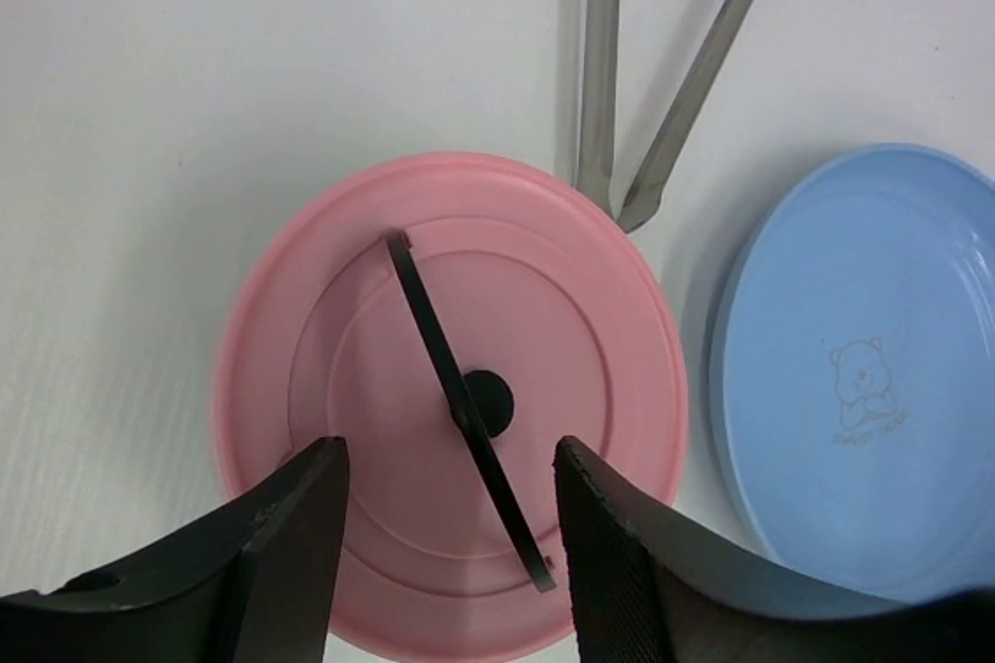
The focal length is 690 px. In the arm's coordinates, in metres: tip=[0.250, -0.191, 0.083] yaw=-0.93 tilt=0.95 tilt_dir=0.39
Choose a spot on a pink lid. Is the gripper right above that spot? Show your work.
Pink lid: at (546, 295)
Going straight down, the gripper lands at: (431, 451)
Offset right in the image ≈ 0.026 m
Offset up in the image ≈ 0.037 m
Image right, in the arm's axes = (cos(yaw), sin(yaw)) = (cos(-0.93), sin(-0.93)) = (0.598, -0.802)
Image up, in the arm's axes = (-sin(yaw), cos(yaw)) = (0.802, 0.598)
Move = offset right × image right + offset up × image up = 0.026 × (0.598, -0.802) + 0.037 × (0.802, 0.598) = (0.045, 0.001) m
Goal = tip + move = (0.250, -0.191) + (0.045, 0.001) = (0.295, -0.190) m
Distance to move = √(0.045² + 0.001²) = 0.045 m
Lined up (within 0.02 m)? 0.045 ≥ 0.02, so no
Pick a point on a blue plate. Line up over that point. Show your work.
Blue plate: at (851, 378)
Going straight down, the gripper lands at: (431, 451)
Offset right in the image ≈ 0.202 m
Offset up in the image ≈ 0.019 m
Image right, in the arm's axes = (cos(yaw), sin(yaw)) = (cos(-0.93), sin(-0.93)) = (0.598, -0.802)
Image up, in the arm's axes = (-sin(yaw), cos(yaw)) = (0.802, 0.598)
Move = offset right × image right + offset up × image up = 0.202 × (0.598, -0.802) + 0.019 × (0.802, 0.598) = (0.136, -0.151) m
Goal = tip + move = (0.250, -0.191) + (0.136, -0.151) = (0.386, -0.342) m
Distance to move = √(0.136² + (-0.151)²) = 0.203 m
Lined up before moving (within 0.02 m)? 0.203 ≥ 0.02, so no
